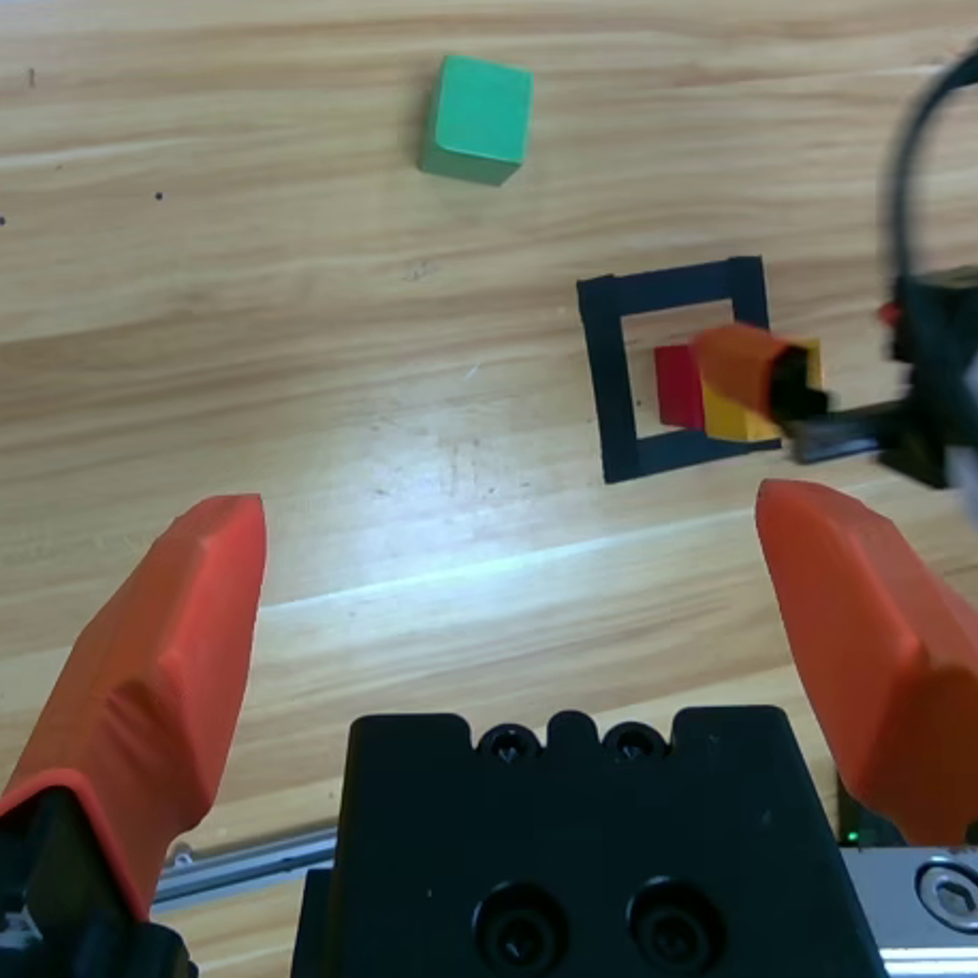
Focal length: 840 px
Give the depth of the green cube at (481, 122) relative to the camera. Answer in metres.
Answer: 0.360
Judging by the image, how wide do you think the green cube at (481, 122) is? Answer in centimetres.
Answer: 4.6
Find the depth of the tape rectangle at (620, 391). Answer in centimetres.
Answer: 42.7
